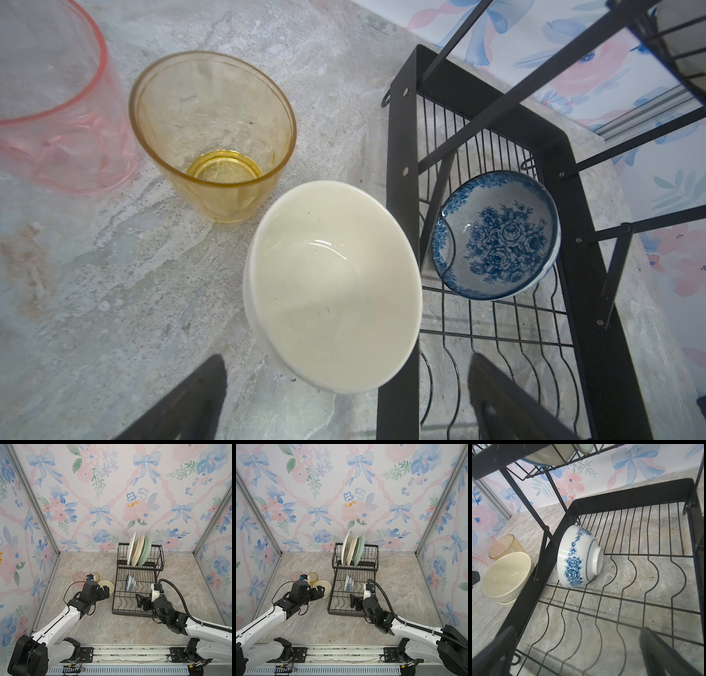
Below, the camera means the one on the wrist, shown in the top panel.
Q1. How far is the yellow tumbler at pixel 214,137 from my fingertips? Report lengths in centimetres. Format: JSON
A1. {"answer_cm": 21.9}

Q2. What translation, sideways and vertical only, points the jaws at the pink tumbler at pixel 57,115? Report lengths in centimetres. Format: JSON Use signs: + is right and down.
A2. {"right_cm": -12.7, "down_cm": -8.0}

Q3. How far are the tips of the gripper jaws from the blue-and-white bowl at pixel 496,235? Report lengths in centimetres. Format: JSON
A3. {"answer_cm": 23.9}

Q4. How far should the end effector advance along its axis to be level with the pink tumbler at pixel 57,115? Report lengths in centimetres. Format: JSON
A4. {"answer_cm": 5.9}

